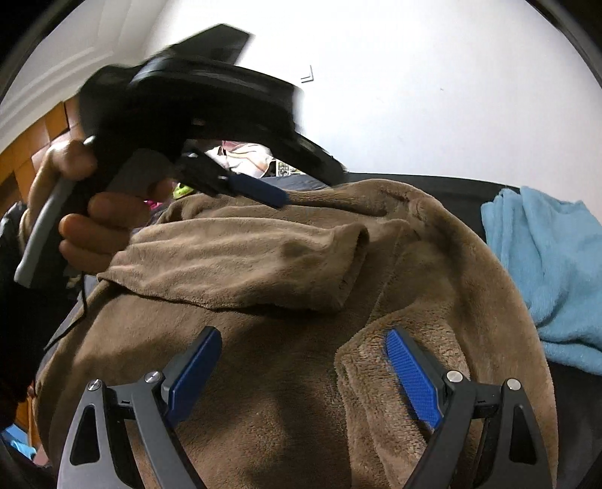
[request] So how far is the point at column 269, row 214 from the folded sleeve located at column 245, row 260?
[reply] 97 mm
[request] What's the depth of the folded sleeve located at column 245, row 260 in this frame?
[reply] 234 mm
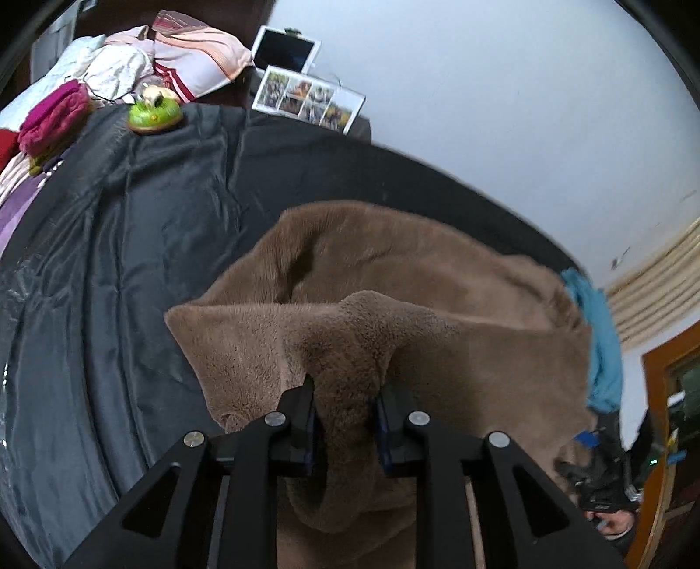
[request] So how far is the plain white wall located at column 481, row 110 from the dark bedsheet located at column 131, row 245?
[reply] 977 mm
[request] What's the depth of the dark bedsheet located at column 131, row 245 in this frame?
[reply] 159 mm
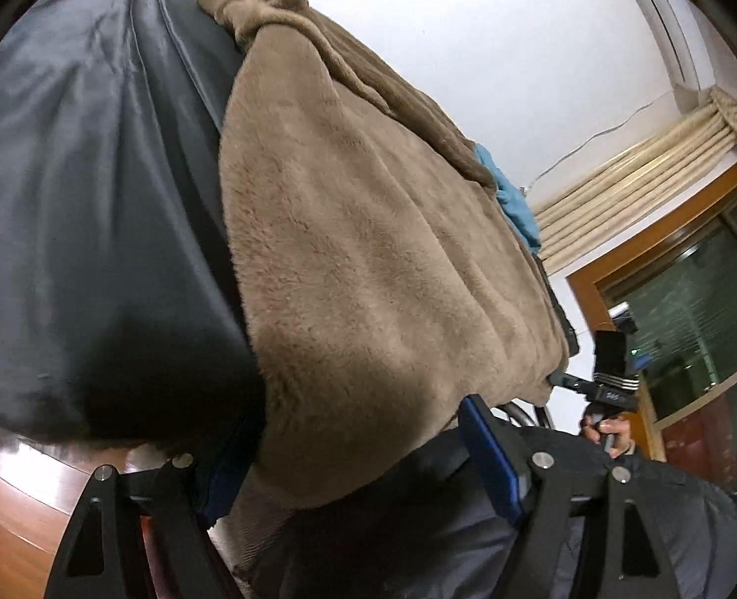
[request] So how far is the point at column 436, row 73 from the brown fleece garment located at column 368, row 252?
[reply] 1262 mm
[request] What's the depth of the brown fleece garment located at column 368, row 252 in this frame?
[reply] 98 mm
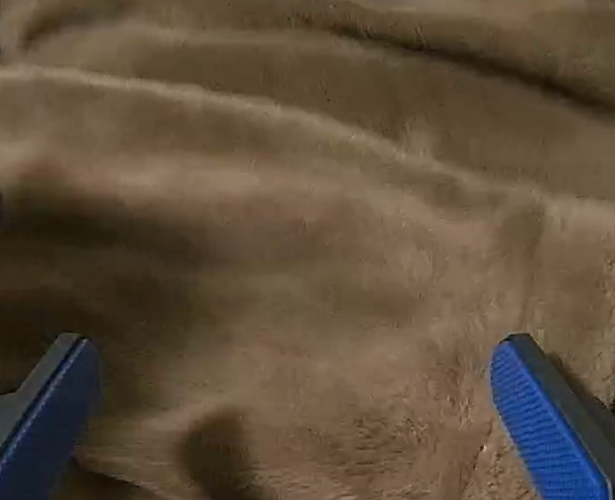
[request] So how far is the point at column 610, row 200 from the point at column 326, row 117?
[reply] 107 mm
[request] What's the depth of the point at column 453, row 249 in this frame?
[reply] 153 mm
